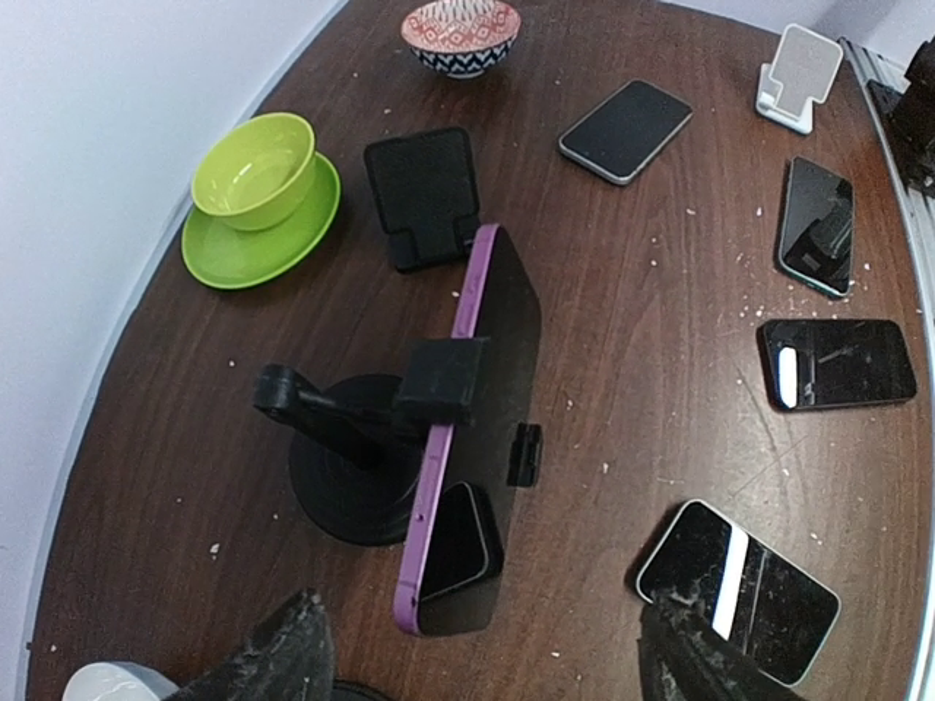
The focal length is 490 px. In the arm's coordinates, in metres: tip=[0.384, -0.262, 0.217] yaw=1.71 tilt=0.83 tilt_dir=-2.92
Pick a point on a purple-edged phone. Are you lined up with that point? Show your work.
Purple-edged phone: pixel (459, 525)
Going straight down, the gripper lands at: (517, 582)
Error right in the picture ≈ -0.013 m
Error up in the picture ≈ 0.024 m
Picture right, in the arm's axes = (cos(yaw), sin(yaw)) = (cos(1.71), sin(1.71)) = (-0.139, 0.990)
Picture up, in the arm's axes = (-sin(yaw), cos(yaw)) = (-0.990, -0.139)
Move = error right · picture right + error up · picture up = -0.013 · (-0.139, 0.990) + 0.024 · (-0.990, -0.139) = (-0.022, -0.016) m
New position = tip + move = (0.384, -0.262) + (-0.022, -0.016) = (0.362, -0.278) m
Distance to move = √((-0.022)² + (-0.016)²) = 0.027 m
Lined up (within 0.02 m)? 0.027 ≥ 0.02, so no
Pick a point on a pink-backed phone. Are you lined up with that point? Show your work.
Pink-backed phone: pixel (475, 278)
Going straight down, the gripper lands at: (517, 582)
Error right in the picture ≈ -0.007 m
Error up in the picture ≈ 0.105 m
Picture right, in the arm's axes = (cos(yaw), sin(yaw)) = (cos(1.71), sin(1.71)) = (-0.139, 0.990)
Picture up, in the arm's axes = (-sin(yaw), cos(yaw)) = (-0.990, -0.139)
Move = error right · picture right + error up · picture up = -0.007 · (-0.139, 0.990) + 0.105 · (-0.990, -0.139) = (-0.103, -0.022) m
New position = tip + move = (0.384, -0.262) + (-0.103, -0.022) = (0.281, -0.284) m
Distance to move = √((-0.103)² + (-0.022)²) = 0.105 m
Lined up (within 0.02 m)? 0.105 ≥ 0.02, so no
